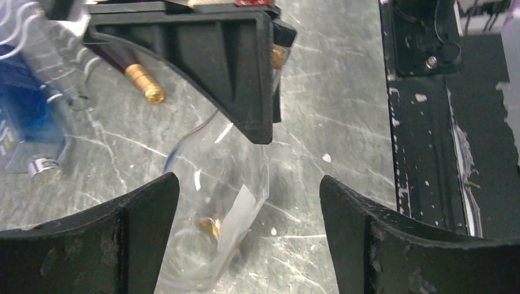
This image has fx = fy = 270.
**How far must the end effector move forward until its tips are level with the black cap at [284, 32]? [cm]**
approx. 8.4 cm

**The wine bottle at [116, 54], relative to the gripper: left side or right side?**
left

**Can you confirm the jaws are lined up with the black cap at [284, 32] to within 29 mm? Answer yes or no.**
no

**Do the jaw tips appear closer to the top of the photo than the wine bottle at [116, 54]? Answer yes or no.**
no

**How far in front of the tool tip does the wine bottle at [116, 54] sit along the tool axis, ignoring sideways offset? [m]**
approx. 0.275 m

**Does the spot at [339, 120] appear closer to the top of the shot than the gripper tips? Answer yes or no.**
yes

